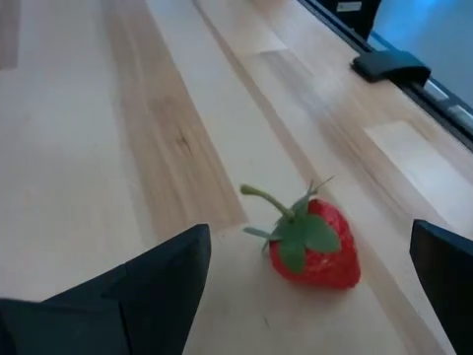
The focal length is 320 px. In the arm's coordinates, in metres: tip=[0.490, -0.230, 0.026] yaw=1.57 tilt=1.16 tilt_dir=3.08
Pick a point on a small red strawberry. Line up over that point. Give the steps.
Small red strawberry: pixel (320, 261)
Where the gripper would land: (308, 236)
Gap right in the image ≈ 0.003 m
Gap up in the image ≈ -0.009 m
Image right, in the arm's axes = (cos(yaw), sin(yaw)) = (cos(1.57), sin(1.57)) = (0.001, 1.000)
Image up, in the arm's axes = (-sin(yaw), cos(yaw)) = (-1.000, 0.001)
Move = gap right · image right + gap up · image up = 0.003 · (0.001, 1.000) + (-0.009) · (-1.000, 0.001) = (0.009, 0.003) m
Target = tip + move = (0.490, -0.230) + (0.009, 0.003) = (0.499, -0.227) m
Distance to move = √(0.009² + 0.003²) = 0.009 m
Lined up before the move (within 0.02 m)? 0.009 < 0.02, so yes
